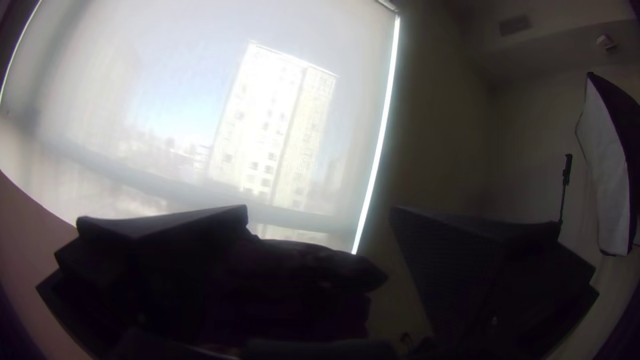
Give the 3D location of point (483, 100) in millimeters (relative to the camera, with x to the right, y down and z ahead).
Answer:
(1086, -352, 1224)

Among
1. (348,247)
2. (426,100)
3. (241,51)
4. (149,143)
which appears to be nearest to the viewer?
(149,143)

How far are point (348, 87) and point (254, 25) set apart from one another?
405 millimetres

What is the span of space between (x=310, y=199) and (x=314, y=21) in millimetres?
647

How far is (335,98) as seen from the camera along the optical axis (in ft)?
2.593

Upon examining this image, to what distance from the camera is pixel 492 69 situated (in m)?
1.086

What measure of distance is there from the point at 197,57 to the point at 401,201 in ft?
3.097

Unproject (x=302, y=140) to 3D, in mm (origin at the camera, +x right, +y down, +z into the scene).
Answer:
(-59, -41, 742)

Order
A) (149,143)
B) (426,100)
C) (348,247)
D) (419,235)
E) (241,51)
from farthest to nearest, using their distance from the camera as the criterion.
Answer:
(426,100), (348,247), (241,51), (149,143), (419,235)

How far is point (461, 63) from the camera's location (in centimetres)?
111.9

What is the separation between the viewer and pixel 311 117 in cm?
75.5

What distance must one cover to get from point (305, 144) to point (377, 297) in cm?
73.5

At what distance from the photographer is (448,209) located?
105.7cm

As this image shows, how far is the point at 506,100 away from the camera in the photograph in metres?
1.157

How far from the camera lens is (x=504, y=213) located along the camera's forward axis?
3.410 ft

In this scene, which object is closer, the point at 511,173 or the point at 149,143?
the point at 149,143

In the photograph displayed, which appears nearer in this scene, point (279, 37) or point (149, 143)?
point (149, 143)

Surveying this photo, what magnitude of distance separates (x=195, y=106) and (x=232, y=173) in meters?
0.232

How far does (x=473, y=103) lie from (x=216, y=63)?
1.382 meters

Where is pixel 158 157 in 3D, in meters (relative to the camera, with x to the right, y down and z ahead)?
(-0.477, 0.012, 0.551)

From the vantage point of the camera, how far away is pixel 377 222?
862 mm

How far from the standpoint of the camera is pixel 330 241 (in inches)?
30.68

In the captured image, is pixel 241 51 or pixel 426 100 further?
pixel 426 100
